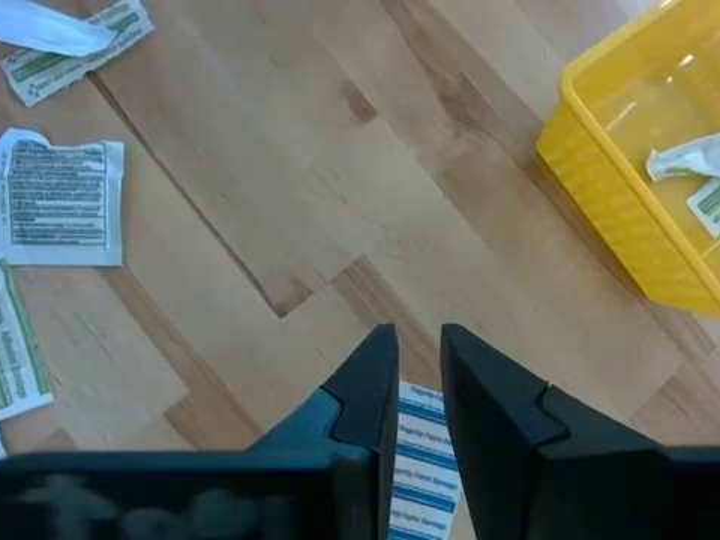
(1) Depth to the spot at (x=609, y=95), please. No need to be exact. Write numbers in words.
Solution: Twenty-two centimetres.
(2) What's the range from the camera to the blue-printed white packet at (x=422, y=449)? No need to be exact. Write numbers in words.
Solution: Twenty centimetres.
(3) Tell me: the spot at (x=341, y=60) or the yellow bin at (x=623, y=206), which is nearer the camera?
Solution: The yellow bin at (x=623, y=206).
